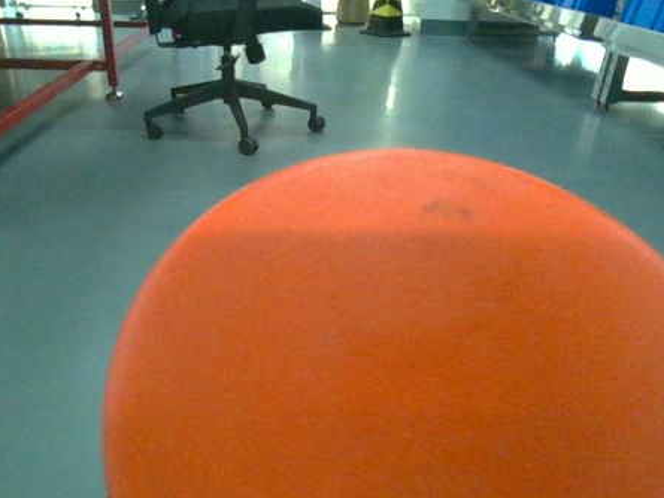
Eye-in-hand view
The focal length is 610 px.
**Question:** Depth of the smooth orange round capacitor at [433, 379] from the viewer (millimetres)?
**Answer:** 63

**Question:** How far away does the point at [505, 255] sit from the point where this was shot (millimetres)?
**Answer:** 73

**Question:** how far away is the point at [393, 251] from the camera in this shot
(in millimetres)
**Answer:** 73

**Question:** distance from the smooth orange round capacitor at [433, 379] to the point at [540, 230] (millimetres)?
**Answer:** 25

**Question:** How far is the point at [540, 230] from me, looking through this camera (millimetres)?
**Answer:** 75

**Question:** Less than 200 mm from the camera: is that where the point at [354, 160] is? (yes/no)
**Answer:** yes

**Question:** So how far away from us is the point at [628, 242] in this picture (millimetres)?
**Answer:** 79

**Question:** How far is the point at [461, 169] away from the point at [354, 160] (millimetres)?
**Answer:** 15

